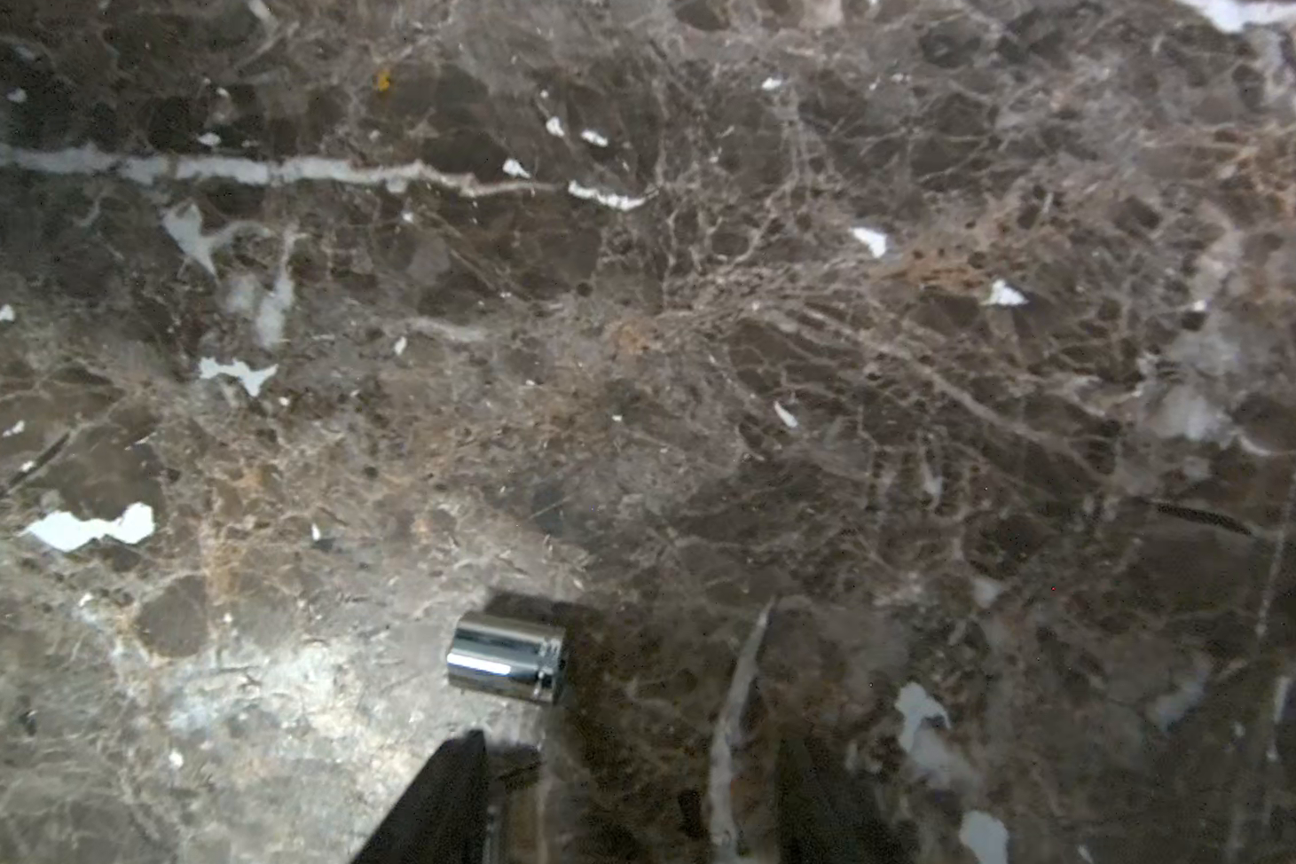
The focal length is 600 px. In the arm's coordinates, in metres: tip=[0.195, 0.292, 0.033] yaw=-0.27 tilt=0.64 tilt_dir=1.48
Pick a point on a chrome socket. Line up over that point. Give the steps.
Chrome socket: at (508, 659)
Spot straight below the gripper: (641, 714)
Error right in the image ≈ -0.024 m
Error up in the image ≈ 0.011 m
Image right, in the arm's axes = (cos(yaw), sin(yaw)) = (cos(-0.27), sin(-0.27)) = (0.964, -0.267)
Image up, in the arm's axes = (-sin(yaw), cos(yaw)) = (0.267, 0.964)
Move = error right × image right + error up × image up = -0.024 × (0.964, -0.267) + 0.011 × (0.267, 0.964) = (-0.020, 0.017) m
Goal = tip + move = (0.195, 0.292) + (-0.020, 0.017) = (0.175, 0.309) m
Length of the move = √((-0.020)² + 0.017²) = 0.026 m
Already lined up (within 0.02 m)? 0.026 ≥ 0.02, so no
